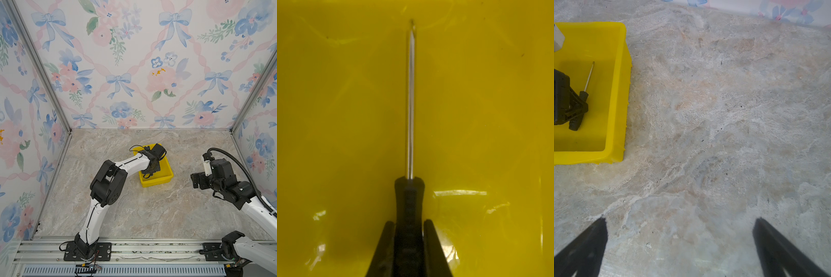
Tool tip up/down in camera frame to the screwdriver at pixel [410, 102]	Up
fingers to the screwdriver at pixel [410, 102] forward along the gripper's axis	3.0 cm
